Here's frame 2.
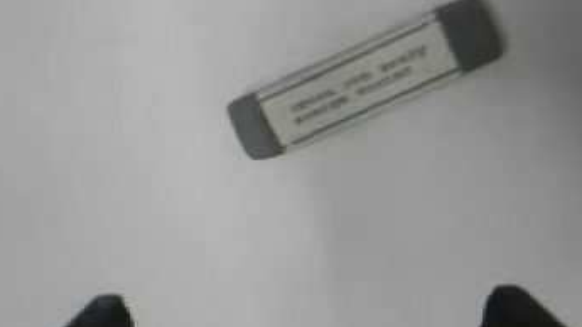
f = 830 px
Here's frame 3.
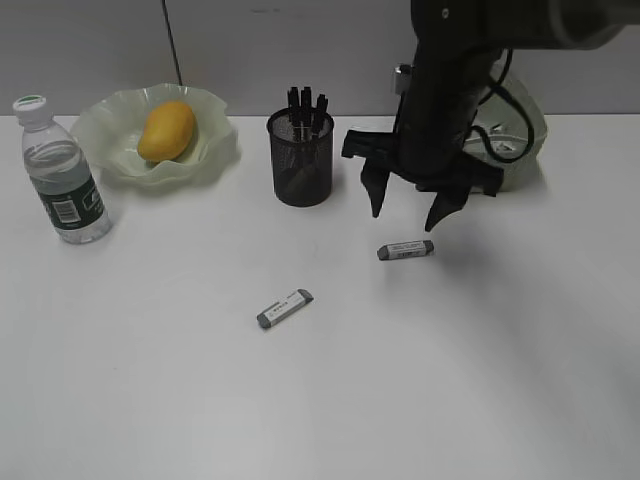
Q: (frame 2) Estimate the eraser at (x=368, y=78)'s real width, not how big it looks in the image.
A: 1.5 centimeters.
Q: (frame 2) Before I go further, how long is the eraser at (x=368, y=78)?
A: 6.3 centimeters.
